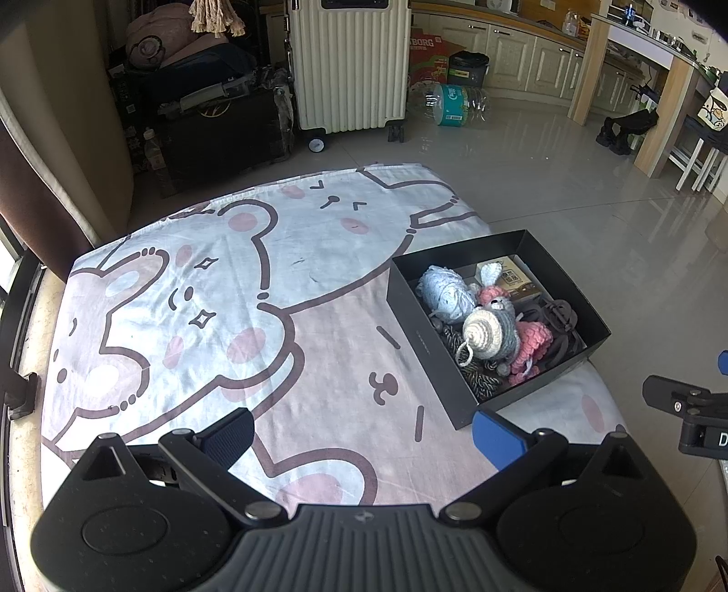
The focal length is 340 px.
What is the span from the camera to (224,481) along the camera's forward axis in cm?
6.9

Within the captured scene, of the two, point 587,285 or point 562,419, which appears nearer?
point 562,419

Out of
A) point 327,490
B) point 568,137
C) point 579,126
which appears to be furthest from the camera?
point 579,126

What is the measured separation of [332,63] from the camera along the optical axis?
28.96 inches

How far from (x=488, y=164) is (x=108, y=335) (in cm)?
109.6

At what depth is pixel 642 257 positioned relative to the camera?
0.750 m

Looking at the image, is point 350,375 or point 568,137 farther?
point 568,137

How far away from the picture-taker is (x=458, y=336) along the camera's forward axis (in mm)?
332

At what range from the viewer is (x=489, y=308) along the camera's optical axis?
30.8 centimetres

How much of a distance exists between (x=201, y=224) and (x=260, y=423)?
1.141 ft

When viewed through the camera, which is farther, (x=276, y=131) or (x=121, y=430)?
(x=276, y=131)

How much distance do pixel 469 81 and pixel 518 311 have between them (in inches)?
51.90

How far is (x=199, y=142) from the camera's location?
735 mm

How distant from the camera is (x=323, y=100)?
0.831m

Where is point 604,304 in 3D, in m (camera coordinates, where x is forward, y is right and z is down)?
(0.637, 0.558, -0.065)

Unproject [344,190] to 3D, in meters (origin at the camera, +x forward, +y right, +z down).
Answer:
(0.529, -0.030, -0.235)

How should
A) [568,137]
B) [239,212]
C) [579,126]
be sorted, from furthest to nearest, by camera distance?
[579,126], [568,137], [239,212]

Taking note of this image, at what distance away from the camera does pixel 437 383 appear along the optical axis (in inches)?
12.72

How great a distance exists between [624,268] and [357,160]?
2.717 feet

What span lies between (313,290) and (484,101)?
116.8cm

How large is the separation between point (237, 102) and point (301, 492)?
91.7 centimetres

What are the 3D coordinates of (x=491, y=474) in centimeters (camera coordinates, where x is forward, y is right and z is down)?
(28.9, 12.4, 13.6)

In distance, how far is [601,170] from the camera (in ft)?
3.435
